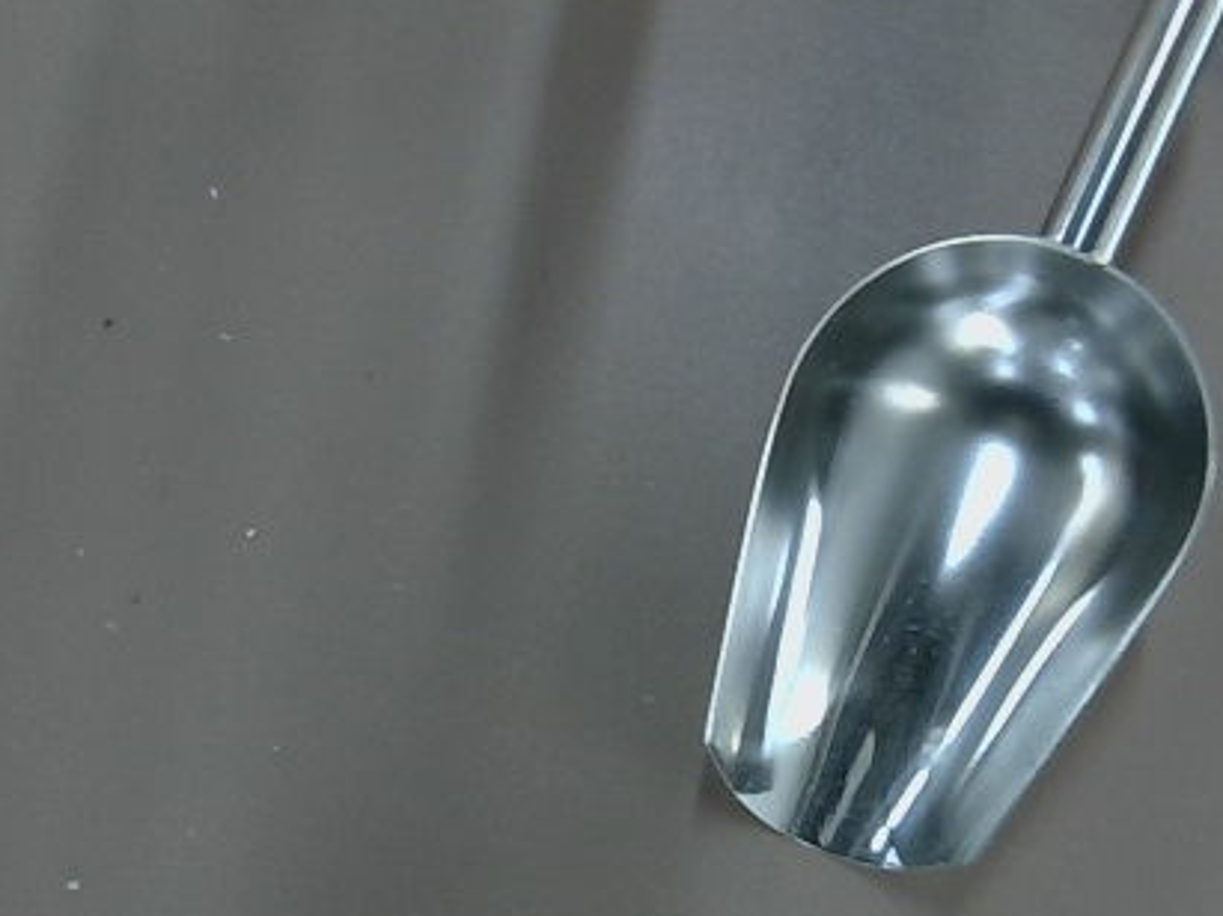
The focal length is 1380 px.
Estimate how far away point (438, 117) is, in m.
0.363
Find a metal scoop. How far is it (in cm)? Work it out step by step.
Pixel: (986, 471)
Edges: (833, 307), (1209, 441)
Apparent size = sqrt((1209 - 833)^2 + (441 - 307)^2) = 399 px
Physical size: about 8.9 cm
Depth = focal length * physical size / apparent size = 1380 * 8.9 / 399 = 30.8 cm
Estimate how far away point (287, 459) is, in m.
0.350
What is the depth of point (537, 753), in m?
0.338
